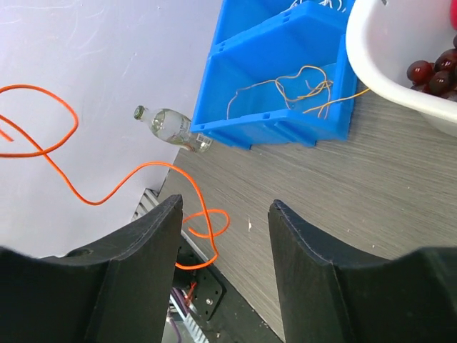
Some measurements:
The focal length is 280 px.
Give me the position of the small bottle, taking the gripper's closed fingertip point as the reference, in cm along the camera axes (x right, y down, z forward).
-11.5, -10.7, 39.1
